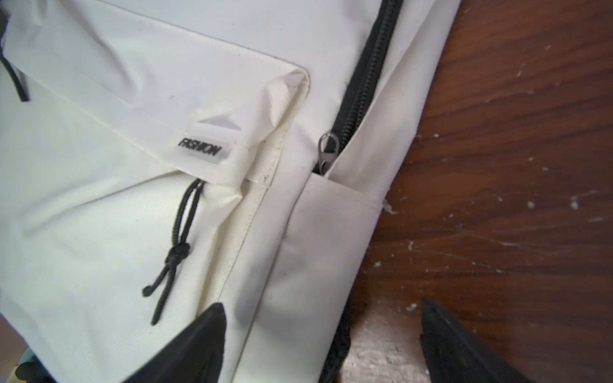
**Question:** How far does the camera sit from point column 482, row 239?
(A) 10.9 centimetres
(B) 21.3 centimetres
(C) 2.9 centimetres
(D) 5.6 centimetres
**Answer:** A

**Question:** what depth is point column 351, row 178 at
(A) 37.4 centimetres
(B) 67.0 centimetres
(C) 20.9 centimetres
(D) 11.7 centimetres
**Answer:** D

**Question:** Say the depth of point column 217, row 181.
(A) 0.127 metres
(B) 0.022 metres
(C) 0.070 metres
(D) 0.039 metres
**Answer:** A

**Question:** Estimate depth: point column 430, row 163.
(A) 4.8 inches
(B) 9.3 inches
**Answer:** A

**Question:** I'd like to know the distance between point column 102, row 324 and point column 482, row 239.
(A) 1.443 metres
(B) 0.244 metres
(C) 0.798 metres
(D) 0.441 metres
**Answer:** B

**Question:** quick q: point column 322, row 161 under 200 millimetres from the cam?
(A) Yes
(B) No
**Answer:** A

